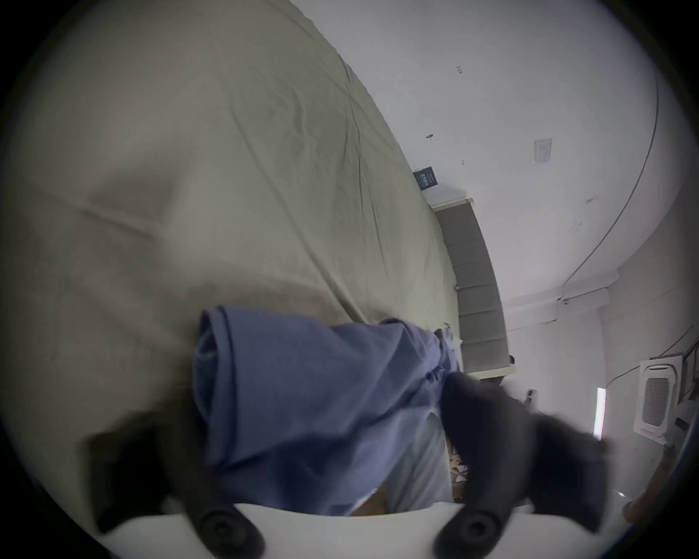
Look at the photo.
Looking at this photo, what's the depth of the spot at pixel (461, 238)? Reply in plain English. Its depth is about 125.4 centimetres.
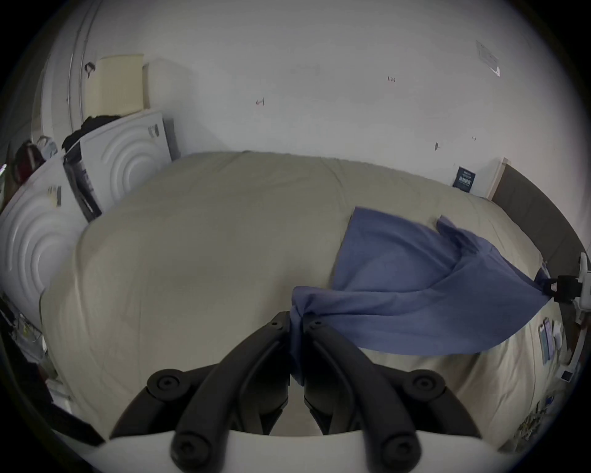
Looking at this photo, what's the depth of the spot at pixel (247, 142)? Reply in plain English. Its depth is about 90.1 centimetres.
